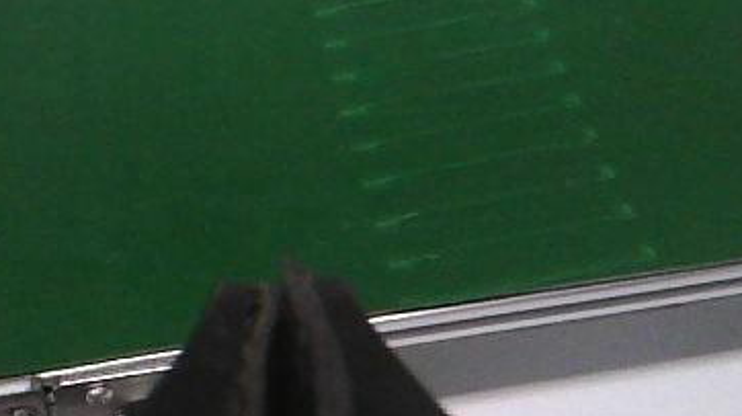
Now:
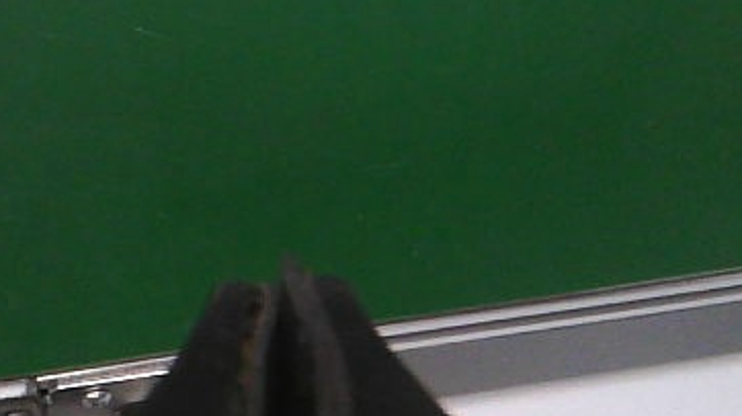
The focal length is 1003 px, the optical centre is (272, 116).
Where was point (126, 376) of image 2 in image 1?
[128, 371]
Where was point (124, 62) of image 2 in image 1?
[124, 71]
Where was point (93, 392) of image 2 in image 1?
[95, 388]
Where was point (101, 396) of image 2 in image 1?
[103, 393]
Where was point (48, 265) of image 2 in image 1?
[51, 267]
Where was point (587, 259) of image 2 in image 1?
[578, 256]
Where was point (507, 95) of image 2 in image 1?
[499, 98]
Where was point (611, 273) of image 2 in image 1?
[602, 269]
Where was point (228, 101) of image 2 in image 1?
[227, 107]
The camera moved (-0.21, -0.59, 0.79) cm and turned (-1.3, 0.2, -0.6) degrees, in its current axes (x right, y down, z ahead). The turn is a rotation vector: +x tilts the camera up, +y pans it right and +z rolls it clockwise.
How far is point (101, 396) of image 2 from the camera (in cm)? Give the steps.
Same point in image 1: (103, 393)
Lens distortion: small
Without the rotation = (103, 393) rotated by (1.3, -0.2, 0.6) degrees = (98, 367)
Shift in y = 367 - 396 = -29 px
Pixels from centre = 367 - 116 = 251 px
Depth = (focal length · move down - pixels from centre · move ahead) / shift = (1003 · (-0.59) - 251 · 0.79) / (-29) = (-591.77 - 198.29) / (-29) = -790.06 / (-29) = 27.2 cm
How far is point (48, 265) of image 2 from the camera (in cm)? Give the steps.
Same point in image 1: (51, 267)
Lens distortion: small
Without the rotation = (51, 267) rotated by (1.3, -0.2, 0.6) degrees = (47, 242)
Shift in y = 242 - 265 = -23 px
Pixels from centre = 242 - 116 = 126 px
Depth = (focal length · move down - pixels from centre · move ahead) / shift = (1003 · (-0.59) - 126 · 0.79) / (-23) = (-591.77 - 99.54) / (-23) = -691.31 / (-23) = 30.1 cm
